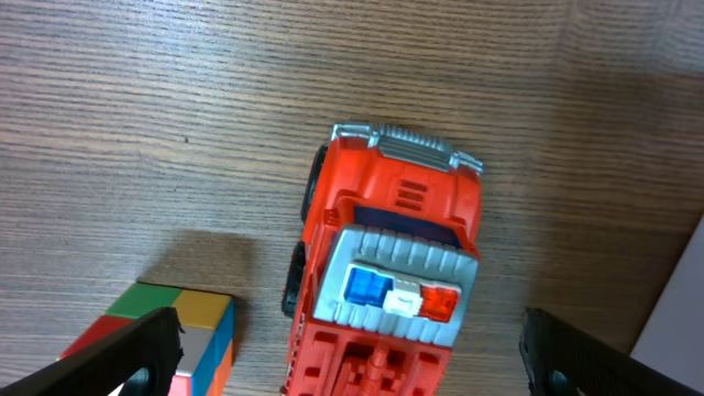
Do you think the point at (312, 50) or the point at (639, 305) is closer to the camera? the point at (312, 50)
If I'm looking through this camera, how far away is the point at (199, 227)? 164 millimeters
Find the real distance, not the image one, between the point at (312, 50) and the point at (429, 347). 113 millimeters
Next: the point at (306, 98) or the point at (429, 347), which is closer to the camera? the point at (429, 347)
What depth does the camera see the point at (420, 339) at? 103 millimeters
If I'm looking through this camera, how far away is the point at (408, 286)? 98 millimeters
